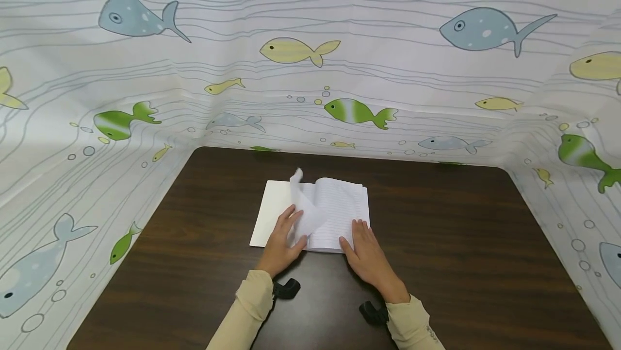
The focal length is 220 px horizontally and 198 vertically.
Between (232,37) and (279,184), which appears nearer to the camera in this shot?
(232,37)

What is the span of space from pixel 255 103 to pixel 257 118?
0.203 ft

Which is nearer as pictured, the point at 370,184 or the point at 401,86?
the point at 401,86

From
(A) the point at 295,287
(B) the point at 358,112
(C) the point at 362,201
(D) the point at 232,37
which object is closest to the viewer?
(D) the point at 232,37

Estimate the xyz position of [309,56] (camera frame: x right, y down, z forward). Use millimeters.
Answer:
(-10, -254, 437)

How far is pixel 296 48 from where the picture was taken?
421 mm

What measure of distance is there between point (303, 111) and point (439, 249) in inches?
19.60

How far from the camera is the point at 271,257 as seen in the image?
0.46 metres

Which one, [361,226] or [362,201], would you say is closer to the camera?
[361,226]

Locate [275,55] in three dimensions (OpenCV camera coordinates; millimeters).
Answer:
(-75, -253, 430)

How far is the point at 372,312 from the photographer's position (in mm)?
429

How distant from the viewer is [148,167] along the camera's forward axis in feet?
1.84

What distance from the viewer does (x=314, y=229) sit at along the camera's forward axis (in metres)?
0.53

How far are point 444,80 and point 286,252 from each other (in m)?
0.50

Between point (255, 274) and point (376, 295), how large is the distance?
0.25 m

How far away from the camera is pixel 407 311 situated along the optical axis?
1.229 feet

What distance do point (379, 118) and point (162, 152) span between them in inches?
22.37

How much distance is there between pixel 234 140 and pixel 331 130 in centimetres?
31.7

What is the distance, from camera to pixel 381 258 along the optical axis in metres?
0.47

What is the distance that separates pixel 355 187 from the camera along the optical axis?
63.8 cm

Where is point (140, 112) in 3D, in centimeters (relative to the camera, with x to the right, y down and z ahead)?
(-40.9, -16.3, 52.8)

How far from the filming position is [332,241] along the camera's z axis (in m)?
0.52

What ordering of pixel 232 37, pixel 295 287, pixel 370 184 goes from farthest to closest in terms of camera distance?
pixel 370 184 > pixel 295 287 > pixel 232 37
